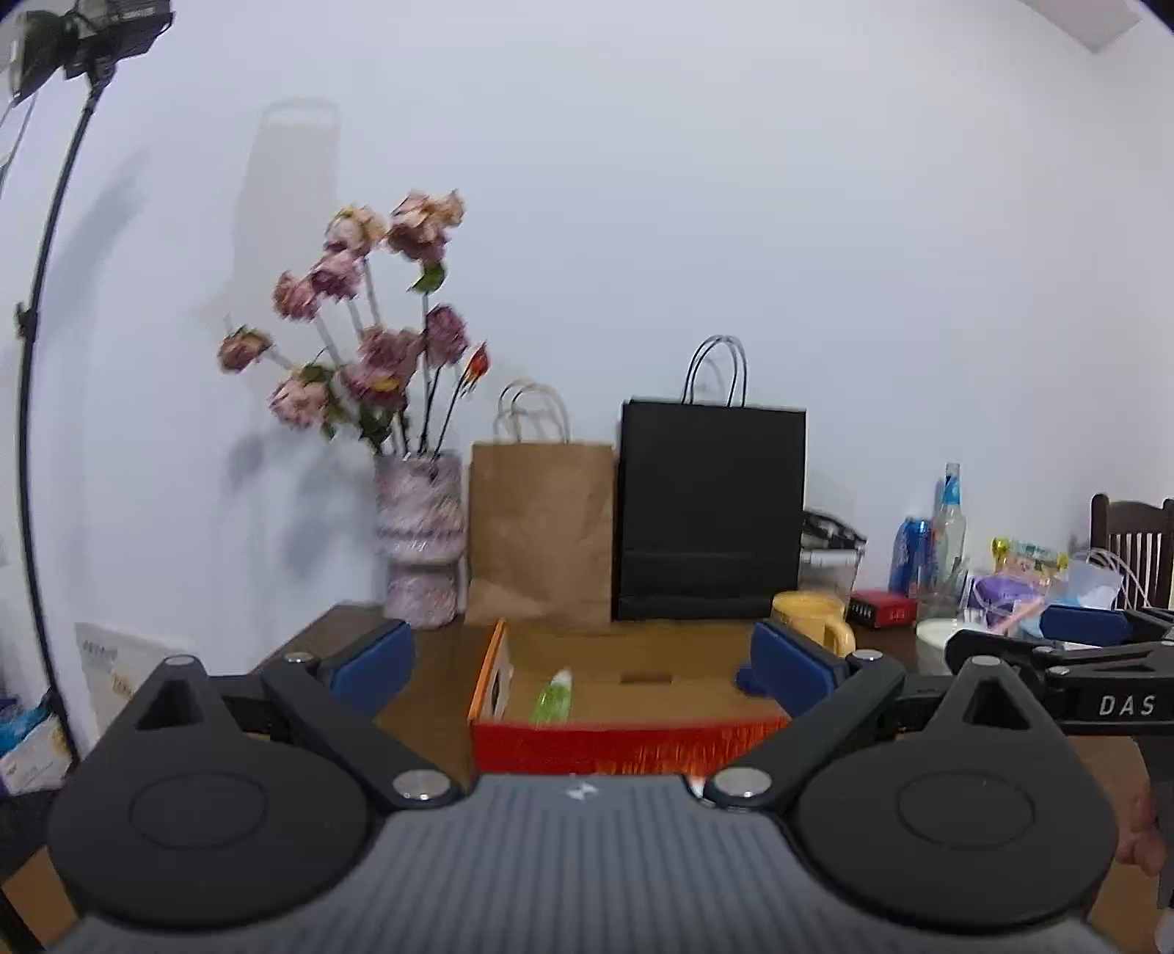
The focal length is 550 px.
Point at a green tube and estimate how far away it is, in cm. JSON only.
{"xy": [555, 696], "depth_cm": 50.1}
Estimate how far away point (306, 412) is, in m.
0.599
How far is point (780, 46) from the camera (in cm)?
76.7
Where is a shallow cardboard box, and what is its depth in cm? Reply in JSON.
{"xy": [624, 742], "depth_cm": 35.7}
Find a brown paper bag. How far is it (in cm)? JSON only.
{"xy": [540, 536], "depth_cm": 76.6}
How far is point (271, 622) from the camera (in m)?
0.839
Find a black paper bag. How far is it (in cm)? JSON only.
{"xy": [710, 514], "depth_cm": 72.6}
